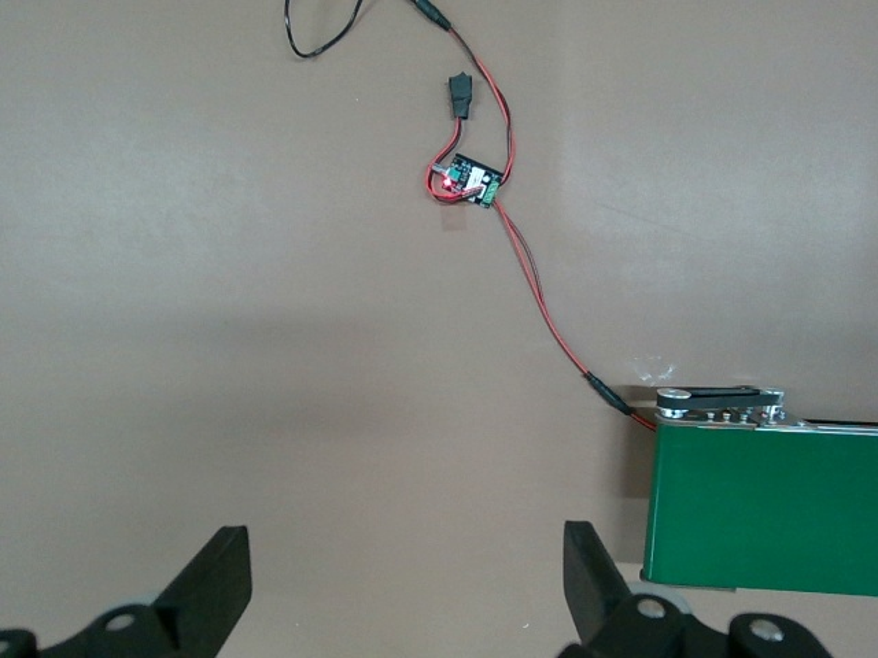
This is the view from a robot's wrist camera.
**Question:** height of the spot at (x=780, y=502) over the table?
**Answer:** around 7.0 cm

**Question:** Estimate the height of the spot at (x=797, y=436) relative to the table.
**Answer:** around 6.9 cm

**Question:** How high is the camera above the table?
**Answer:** around 51.9 cm

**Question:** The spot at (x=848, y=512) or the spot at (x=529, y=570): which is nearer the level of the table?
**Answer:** the spot at (x=529, y=570)

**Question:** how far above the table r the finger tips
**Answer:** around 36.6 cm

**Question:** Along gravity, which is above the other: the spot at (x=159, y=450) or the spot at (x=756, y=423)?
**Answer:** the spot at (x=756, y=423)

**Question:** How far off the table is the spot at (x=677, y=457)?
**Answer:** around 6.6 cm

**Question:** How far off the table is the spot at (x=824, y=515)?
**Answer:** around 7.1 cm

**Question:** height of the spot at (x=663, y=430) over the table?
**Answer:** around 6.4 cm

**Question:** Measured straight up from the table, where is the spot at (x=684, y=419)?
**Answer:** around 6.4 cm

